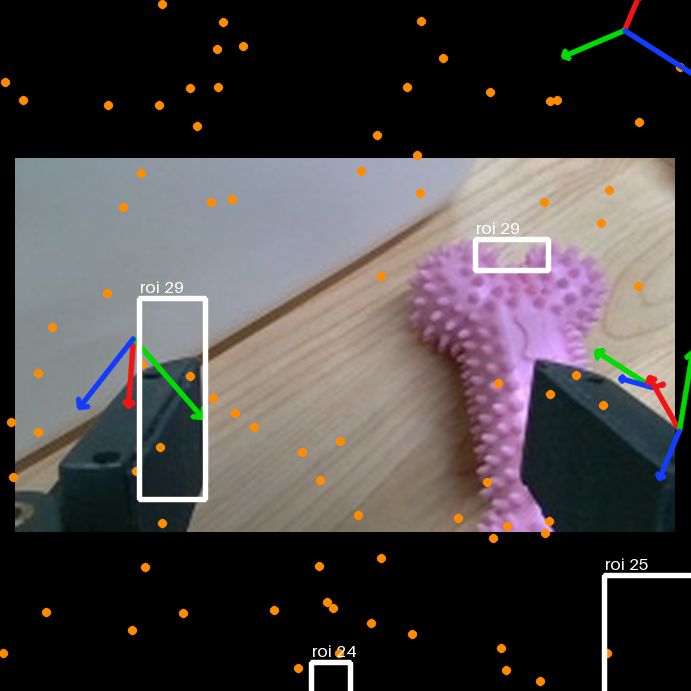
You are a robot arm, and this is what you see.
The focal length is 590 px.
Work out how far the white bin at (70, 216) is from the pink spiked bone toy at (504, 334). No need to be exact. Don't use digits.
Four inches.
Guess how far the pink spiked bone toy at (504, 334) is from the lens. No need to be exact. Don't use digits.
Six inches.
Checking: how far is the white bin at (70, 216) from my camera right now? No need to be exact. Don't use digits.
Four inches.
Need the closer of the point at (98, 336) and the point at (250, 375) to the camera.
The point at (98, 336).
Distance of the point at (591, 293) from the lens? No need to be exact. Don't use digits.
Seven inches.
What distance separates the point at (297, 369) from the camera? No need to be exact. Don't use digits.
Seven inches.
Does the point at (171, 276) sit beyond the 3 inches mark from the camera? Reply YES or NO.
YES.
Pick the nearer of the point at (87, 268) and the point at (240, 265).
The point at (87, 268).
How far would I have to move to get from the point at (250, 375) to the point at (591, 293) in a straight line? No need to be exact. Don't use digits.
Four inches.
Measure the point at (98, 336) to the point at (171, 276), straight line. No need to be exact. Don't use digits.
One inch.
